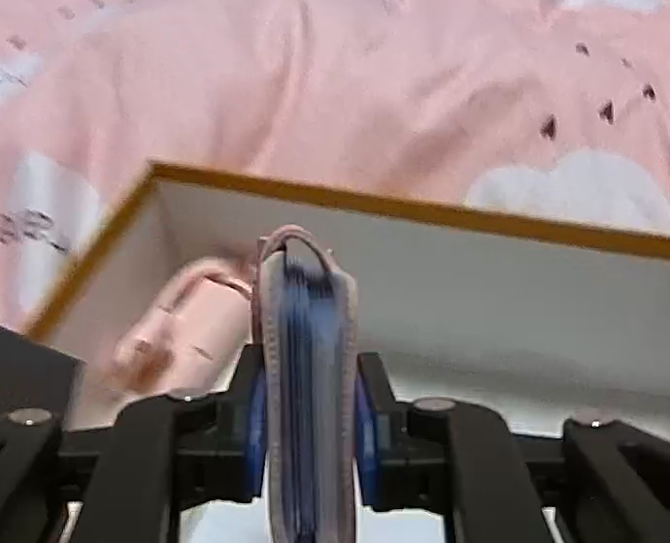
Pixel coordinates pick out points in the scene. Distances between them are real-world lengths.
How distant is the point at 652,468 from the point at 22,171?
1.364 feet

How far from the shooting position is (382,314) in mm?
384

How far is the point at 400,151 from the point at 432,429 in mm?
355

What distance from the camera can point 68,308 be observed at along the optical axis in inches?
12.33

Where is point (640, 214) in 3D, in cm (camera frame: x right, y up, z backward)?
(18.7, 3.2, -41.7)

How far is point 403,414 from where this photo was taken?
4.11 inches

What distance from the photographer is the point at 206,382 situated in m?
0.35

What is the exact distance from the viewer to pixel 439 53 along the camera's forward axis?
0.48 meters

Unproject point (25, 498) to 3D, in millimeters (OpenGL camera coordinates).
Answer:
(-35, -27, -75)

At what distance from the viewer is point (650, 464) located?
0.08 metres

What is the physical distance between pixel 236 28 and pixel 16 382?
1.240 ft

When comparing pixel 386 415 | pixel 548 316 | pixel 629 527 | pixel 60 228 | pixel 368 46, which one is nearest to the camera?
pixel 629 527

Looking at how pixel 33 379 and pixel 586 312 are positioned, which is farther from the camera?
pixel 586 312

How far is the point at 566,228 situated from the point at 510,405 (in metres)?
0.12

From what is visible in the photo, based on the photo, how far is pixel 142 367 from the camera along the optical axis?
0.34 m

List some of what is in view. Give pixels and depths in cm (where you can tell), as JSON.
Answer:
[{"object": "bed", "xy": [327, 47], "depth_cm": 48.1}, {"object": "pink card wallet", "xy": [308, 397]}]

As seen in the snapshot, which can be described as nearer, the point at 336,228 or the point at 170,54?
the point at 336,228

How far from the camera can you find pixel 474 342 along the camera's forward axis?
14.85 inches
